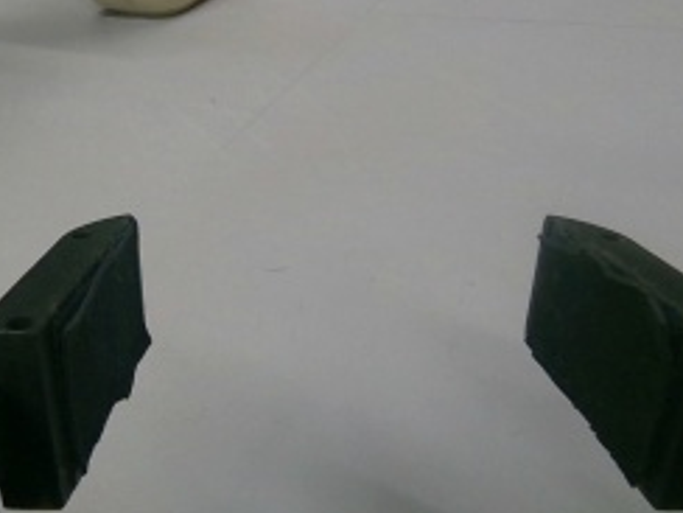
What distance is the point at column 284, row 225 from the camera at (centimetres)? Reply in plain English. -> I'd estimate 20.0 cm.
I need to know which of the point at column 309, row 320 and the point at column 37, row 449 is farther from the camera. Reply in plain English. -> The point at column 309, row 320 lies farther out.
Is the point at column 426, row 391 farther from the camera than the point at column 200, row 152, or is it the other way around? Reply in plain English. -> The point at column 200, row 152, I'd say.
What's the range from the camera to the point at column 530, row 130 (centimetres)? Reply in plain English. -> 22.4 cm, roughly.
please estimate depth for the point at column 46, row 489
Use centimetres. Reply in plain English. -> Close to 7.0 cm.
